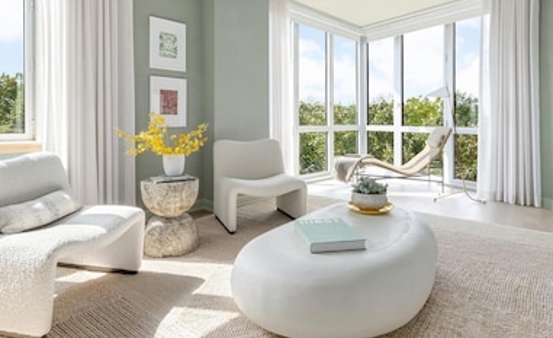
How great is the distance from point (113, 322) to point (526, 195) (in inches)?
176

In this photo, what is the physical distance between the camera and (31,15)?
9.64 ft

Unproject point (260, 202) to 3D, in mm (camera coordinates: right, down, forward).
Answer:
(-192, 379, 4514)

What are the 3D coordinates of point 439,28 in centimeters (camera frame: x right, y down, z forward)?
(236, -206, 553)

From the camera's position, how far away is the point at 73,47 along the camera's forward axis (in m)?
2.92

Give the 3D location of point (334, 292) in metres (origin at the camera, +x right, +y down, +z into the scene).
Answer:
(0.22, 0.46, 1.48)

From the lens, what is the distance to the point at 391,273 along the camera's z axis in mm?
1574

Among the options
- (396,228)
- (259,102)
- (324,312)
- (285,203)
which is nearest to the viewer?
(324,312)

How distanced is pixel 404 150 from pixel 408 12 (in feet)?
6.89

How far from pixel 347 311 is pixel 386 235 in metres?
0.58

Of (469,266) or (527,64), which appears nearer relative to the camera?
(469,266)

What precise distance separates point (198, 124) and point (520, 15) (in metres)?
3.84

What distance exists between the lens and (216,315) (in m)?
1.89

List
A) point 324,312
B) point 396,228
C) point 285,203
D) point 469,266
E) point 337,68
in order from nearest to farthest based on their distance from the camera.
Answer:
point 324,312 < point 396,228 < point 469,266 < point 285,203 < point 337,68

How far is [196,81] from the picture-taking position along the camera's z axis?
411 cm

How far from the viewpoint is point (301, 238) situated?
1905 mm

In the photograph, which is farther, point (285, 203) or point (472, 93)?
point (472, 93)

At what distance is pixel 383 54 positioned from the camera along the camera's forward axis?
632 cm

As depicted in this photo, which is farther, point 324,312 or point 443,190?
point 443,190

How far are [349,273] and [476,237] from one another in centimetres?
209

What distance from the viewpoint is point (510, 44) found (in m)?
4.41

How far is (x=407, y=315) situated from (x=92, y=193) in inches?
99.2

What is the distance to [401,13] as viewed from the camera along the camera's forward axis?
5632 mm
